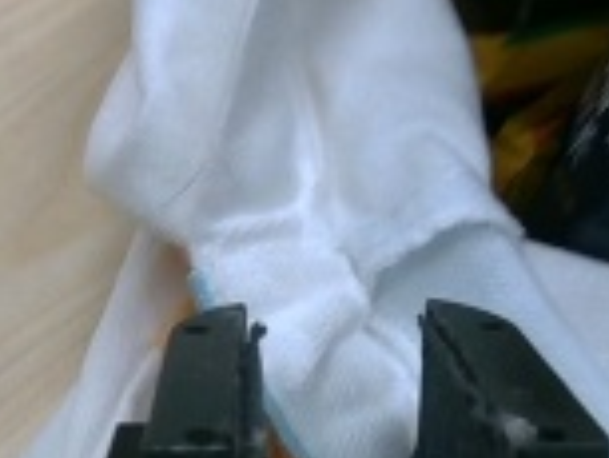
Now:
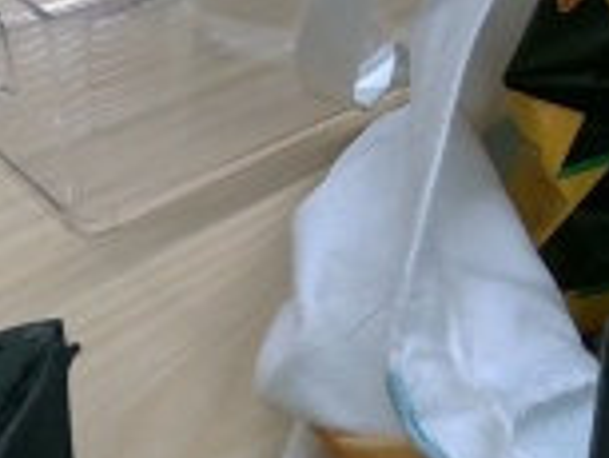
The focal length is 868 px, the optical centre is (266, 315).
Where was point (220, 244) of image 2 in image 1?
out of view
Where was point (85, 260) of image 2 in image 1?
out of view
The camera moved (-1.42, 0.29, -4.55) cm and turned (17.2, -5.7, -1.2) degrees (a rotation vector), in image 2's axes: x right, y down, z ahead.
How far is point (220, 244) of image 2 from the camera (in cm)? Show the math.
Match in image 1: out of view, so can't triangulate
Estimated depth: about 29.9 cm
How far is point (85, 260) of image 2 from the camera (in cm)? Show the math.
Match in image 1: out of view, so can't triangulate
Estimated depth: about 28.7 cm
